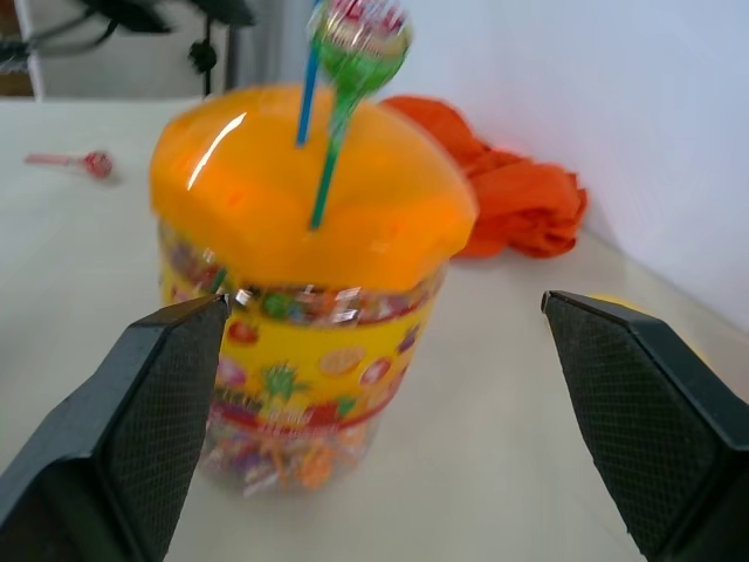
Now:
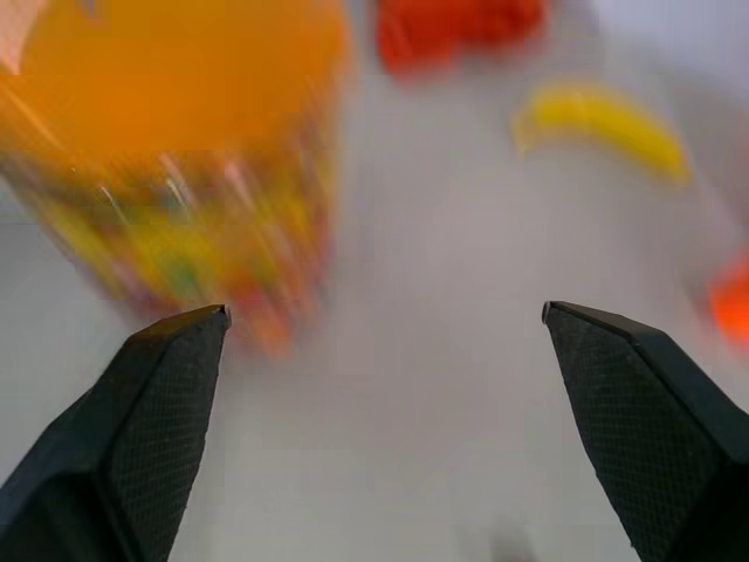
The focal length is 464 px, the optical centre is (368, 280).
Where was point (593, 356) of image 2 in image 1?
on the gripper
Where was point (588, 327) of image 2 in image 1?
on the gripper
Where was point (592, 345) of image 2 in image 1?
on the gripper
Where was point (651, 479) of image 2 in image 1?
on the gripper
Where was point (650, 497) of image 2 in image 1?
on the gripper
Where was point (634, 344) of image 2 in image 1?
on the gripper
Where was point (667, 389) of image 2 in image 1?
on the gripper
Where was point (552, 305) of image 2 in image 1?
on the gripper
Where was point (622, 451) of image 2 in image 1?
on the gripper
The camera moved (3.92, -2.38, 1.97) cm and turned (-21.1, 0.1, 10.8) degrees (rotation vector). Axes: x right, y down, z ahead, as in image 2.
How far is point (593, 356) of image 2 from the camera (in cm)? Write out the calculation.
Same point in image 1: it moves with the camera, so can't triangulate
Estimated depth ≈ 8.4 cm
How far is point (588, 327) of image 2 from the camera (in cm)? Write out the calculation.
Same point in image 1: it moves with the camera, so can't triangulate
Estimated depth ≈ 8.7 cm
